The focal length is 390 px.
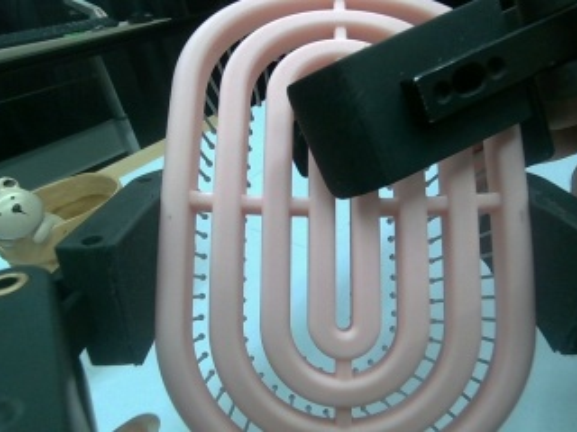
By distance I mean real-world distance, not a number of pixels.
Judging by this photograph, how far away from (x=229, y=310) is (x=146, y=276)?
0.017 metres

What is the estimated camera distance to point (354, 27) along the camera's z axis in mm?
86

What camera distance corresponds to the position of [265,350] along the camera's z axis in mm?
72

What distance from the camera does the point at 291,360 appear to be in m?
0.071

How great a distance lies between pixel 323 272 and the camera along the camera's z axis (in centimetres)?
7.4

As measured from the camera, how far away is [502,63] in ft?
0.221

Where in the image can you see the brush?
[343,270]

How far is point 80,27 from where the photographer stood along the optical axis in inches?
54.71

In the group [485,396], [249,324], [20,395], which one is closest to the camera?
[20,395]

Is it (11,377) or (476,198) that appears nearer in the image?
(11,377)

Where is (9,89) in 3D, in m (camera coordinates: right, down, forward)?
(-1.024, -0.469, 1.513)

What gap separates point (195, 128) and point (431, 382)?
6.4cm

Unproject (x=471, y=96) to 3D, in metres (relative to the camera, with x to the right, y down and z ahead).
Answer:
(0.032, -0.021, 0.067)

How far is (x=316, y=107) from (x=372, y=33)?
0.029 m

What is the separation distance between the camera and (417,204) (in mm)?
72

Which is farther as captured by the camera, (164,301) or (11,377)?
(164,301)

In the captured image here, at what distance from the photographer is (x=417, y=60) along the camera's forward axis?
6.3 cm

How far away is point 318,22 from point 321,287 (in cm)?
5.8
